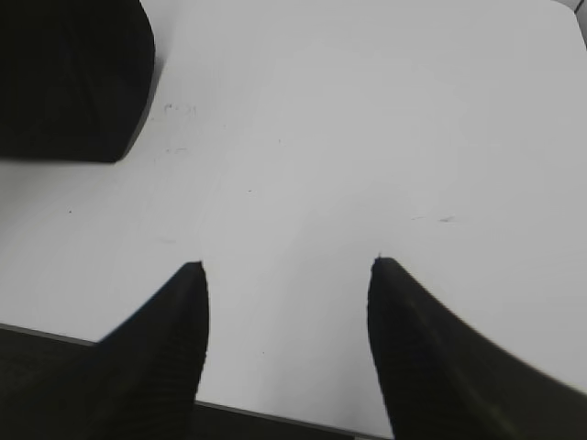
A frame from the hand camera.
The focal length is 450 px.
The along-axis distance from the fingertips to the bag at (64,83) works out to 221 mm.
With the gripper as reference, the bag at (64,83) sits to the left.
